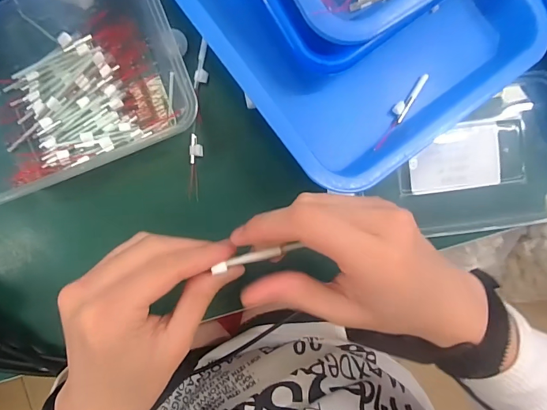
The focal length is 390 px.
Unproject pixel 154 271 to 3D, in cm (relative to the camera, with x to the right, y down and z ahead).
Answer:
(-5.8, 3.2, 17.9)

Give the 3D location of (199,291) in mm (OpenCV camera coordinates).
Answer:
(-40, 47, 200)

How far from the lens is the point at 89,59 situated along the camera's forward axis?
29.1cm

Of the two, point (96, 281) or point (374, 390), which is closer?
point (96, 281)

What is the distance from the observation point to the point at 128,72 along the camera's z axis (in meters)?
0.303

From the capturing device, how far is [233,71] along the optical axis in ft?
0.890

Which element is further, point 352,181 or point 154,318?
point 352,181

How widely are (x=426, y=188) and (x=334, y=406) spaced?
0.662 ft

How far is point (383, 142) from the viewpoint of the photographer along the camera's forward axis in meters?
0.303

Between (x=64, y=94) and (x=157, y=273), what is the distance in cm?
19.5

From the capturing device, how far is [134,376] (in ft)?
0.560

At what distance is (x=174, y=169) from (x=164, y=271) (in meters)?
0.156

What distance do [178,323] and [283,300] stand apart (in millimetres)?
56

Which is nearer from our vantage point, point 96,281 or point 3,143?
point 96,281

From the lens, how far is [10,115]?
30.0 centimetres

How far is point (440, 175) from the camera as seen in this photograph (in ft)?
1.085

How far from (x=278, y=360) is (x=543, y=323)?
1062 mm

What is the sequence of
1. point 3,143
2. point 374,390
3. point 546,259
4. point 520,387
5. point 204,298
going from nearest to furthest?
point 204,298 → point 520,387 → point 3,143 → point 374,390 → point 546,259

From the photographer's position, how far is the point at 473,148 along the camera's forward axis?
1.080 ft

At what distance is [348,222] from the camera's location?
18.6 cm

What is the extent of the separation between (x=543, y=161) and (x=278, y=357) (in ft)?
0.978

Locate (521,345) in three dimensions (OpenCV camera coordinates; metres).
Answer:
(0.150, 0.087, 0.246)

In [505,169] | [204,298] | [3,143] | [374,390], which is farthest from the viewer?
[374,390]
